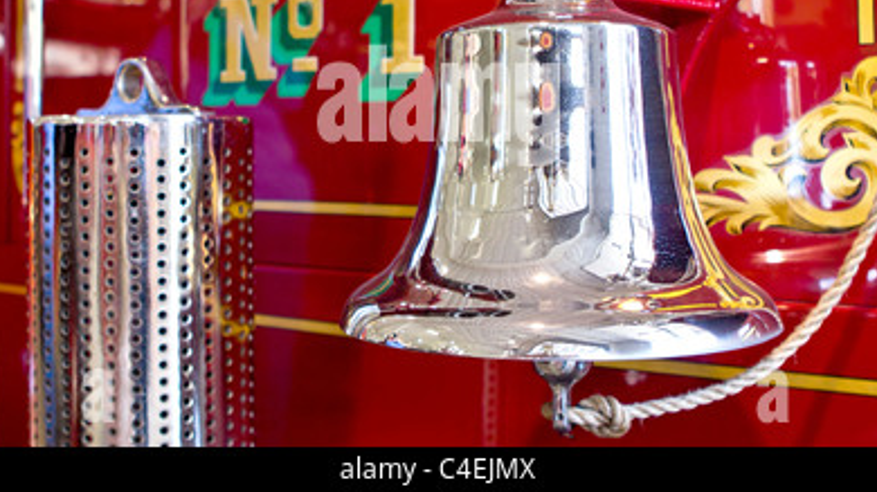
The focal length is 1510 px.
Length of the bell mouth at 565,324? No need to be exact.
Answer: approximately 10 inches
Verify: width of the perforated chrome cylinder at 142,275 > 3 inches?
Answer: yes
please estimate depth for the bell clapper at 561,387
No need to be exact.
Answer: approximately 38 inches
